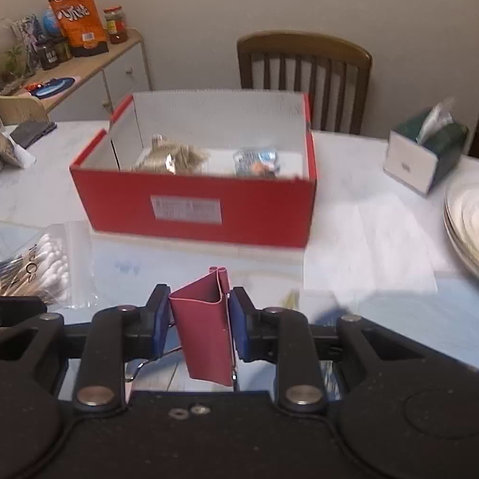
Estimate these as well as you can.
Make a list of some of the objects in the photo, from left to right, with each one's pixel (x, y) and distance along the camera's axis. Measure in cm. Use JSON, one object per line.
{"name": "red cardboard box", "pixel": [216, 204], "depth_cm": 38.6}
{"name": "brown wooden chair", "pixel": [334, 72], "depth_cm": 107.0}
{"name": "white paper sheet", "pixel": [355, 251], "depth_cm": 39.5}
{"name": "green tissue box", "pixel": [422, 167], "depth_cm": 43.5}

